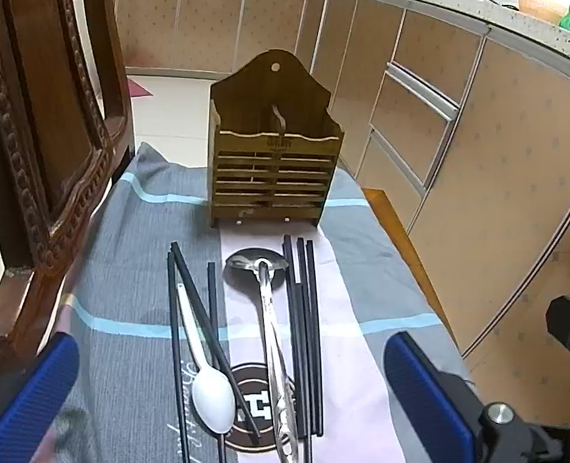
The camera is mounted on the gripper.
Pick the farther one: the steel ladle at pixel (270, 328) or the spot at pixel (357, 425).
steel ladle
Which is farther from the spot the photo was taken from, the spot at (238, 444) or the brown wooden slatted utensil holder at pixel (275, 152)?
brown wooden slatted utensil holder at pixel (275, 152)
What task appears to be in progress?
Placing utensils into a holder
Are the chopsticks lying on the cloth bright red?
No, the chopsticks lying on the cloth are black.
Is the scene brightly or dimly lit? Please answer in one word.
Brightly
